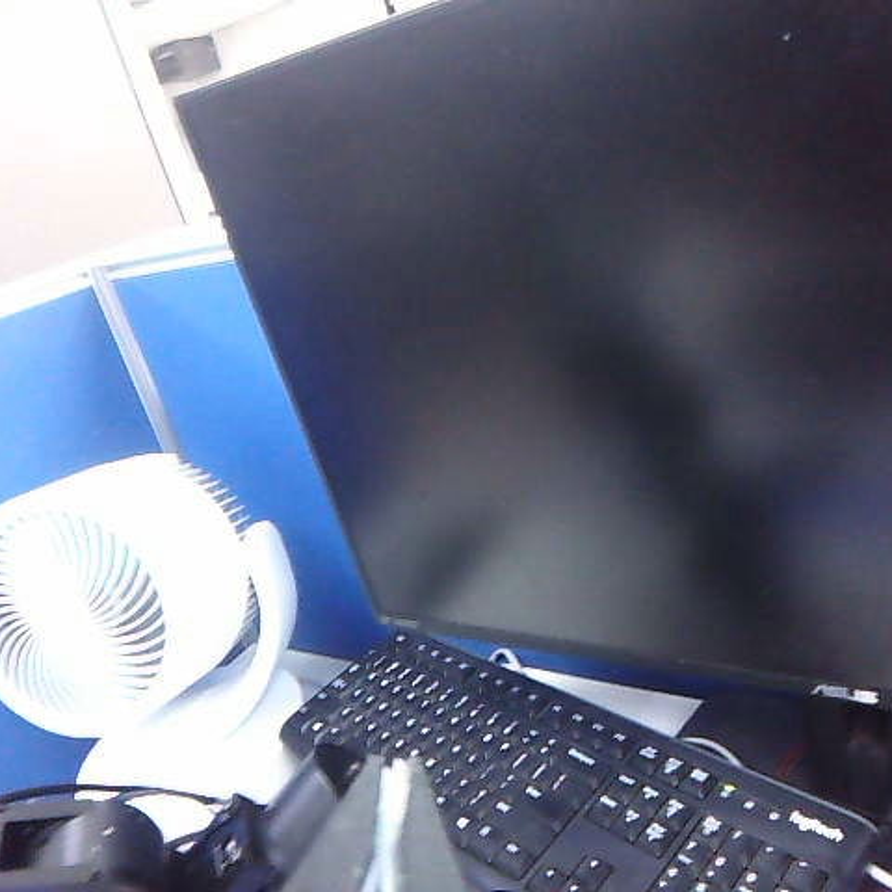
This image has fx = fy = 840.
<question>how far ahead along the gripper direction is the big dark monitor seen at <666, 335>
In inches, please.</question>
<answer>Around 11.1 inches forward.</answer>
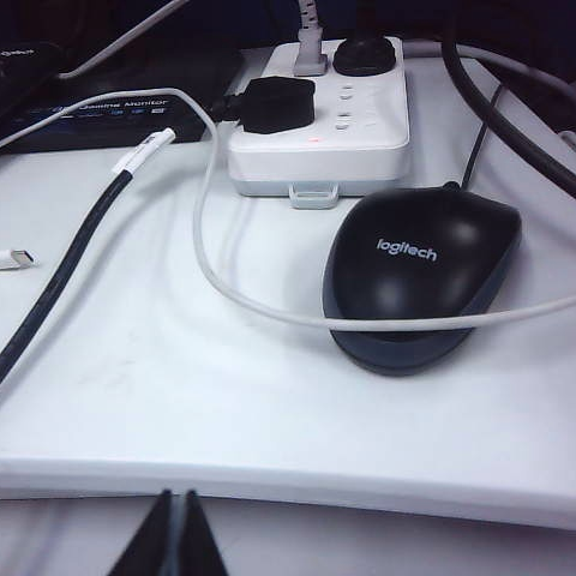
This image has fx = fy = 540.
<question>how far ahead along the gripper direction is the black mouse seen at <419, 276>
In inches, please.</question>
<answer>Around 3.6 inches forward.</answer>
